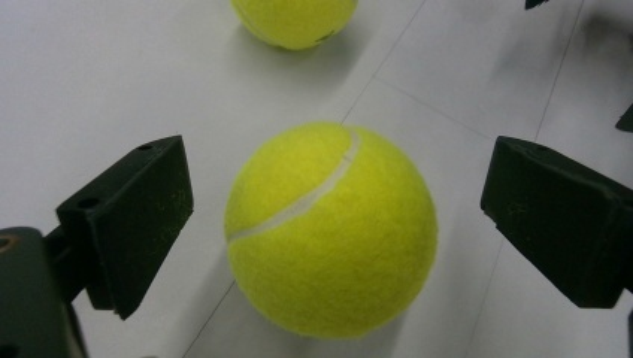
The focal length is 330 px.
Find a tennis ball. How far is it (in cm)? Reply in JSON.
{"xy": [330, 224], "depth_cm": 7.8}
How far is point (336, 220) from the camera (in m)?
0.078
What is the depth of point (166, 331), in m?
0.117
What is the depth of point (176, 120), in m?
0.153
